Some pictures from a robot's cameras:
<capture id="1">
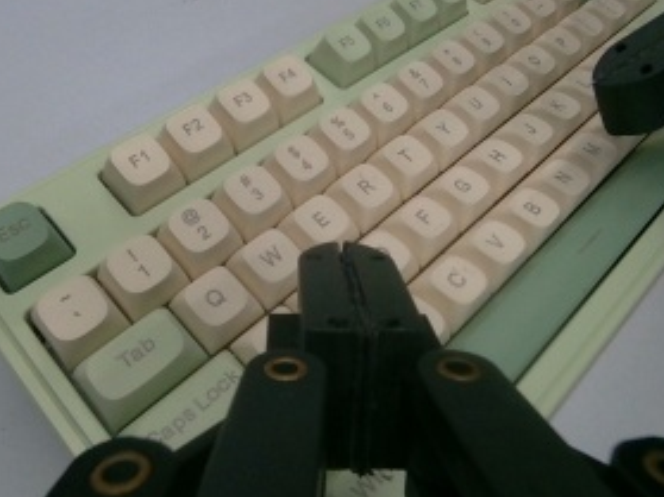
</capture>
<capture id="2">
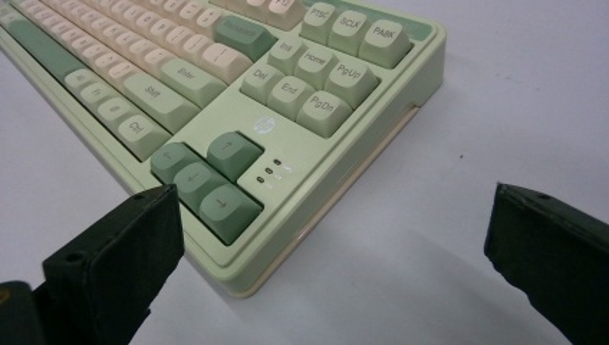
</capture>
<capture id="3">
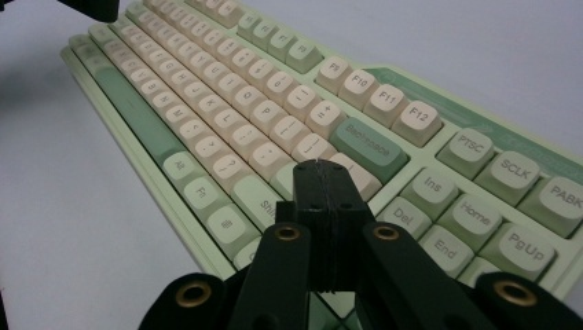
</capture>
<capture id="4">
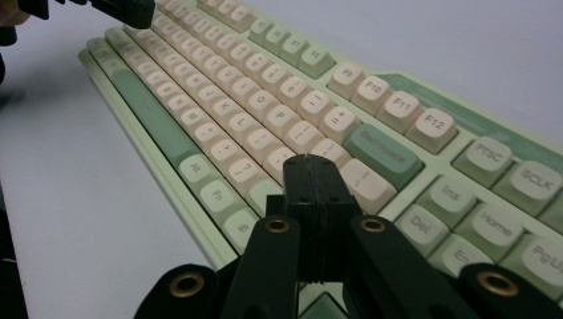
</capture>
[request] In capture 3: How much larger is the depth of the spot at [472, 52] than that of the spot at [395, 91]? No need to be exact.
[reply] My estimate is 65 millimeters.
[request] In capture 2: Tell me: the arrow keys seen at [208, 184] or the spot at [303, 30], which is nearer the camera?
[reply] It looks like the arrow keys seen at [208, 184] is nearer.
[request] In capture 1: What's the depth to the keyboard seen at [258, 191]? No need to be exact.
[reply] 145 millimeters.
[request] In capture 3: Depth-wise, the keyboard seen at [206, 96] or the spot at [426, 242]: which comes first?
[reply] It looks like the spot at [426, 242] is nearer.
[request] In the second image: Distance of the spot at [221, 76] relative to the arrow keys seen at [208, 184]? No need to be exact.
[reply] They're about 67 millimeters apart.
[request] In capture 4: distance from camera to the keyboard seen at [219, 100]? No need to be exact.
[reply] Roughly 187 millimeters from the viewpoint.
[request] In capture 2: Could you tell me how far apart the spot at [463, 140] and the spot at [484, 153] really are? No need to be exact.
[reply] I get 11 millimeters.
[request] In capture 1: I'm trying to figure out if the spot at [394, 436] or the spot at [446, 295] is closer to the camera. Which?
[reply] That's the spot at [394, 436].
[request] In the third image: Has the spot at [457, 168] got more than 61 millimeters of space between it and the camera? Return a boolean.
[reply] True
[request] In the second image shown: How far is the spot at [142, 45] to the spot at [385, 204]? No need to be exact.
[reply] My estimate is 168 millimeters.
